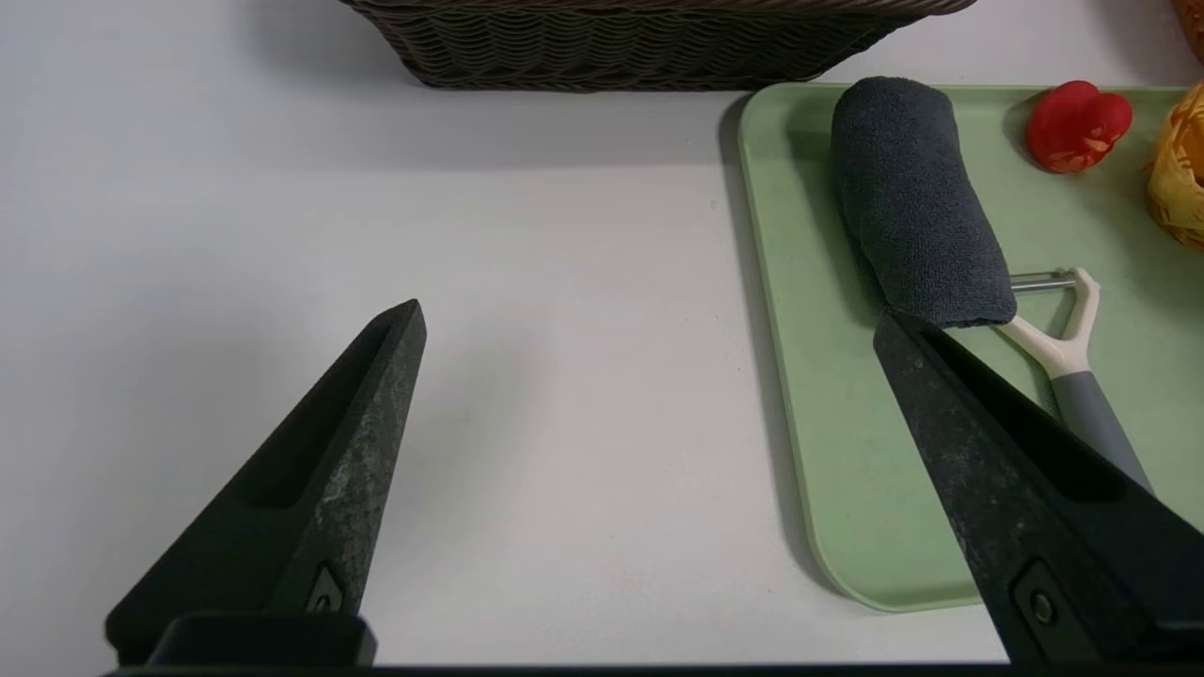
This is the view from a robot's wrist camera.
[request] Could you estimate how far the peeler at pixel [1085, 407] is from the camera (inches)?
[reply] 11.1 inches.
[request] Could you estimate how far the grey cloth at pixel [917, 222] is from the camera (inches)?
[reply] 10.8 inches.
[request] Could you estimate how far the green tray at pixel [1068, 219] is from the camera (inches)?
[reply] 13.3 inches.
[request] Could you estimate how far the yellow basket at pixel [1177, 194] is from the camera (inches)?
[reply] 12.4 inches.
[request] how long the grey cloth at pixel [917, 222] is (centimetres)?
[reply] 12.9 centimetres.
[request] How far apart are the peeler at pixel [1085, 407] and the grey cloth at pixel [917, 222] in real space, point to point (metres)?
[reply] 0.120 metres.
